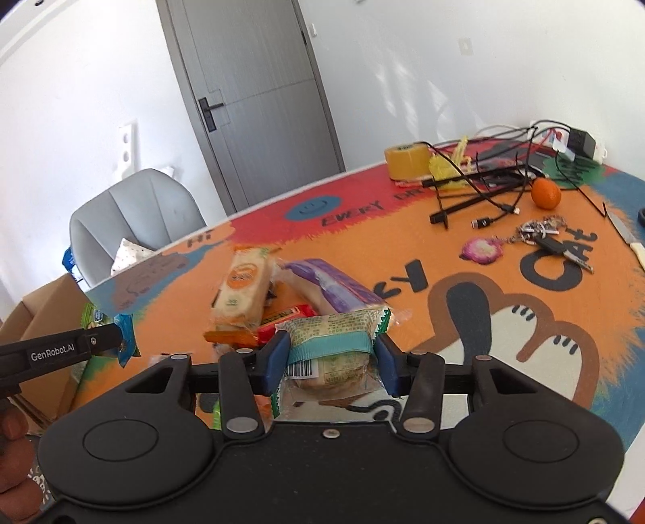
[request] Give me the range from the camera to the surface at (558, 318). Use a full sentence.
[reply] The distance between the lens and the surface at (558, 318) is 185 mm.
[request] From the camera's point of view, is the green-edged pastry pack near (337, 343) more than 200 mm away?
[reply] no
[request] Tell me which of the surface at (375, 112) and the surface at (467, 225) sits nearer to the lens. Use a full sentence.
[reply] Of the surface at (375, 112) and the surface at (467, 225), the camera is closer to the surface at (467, 225).
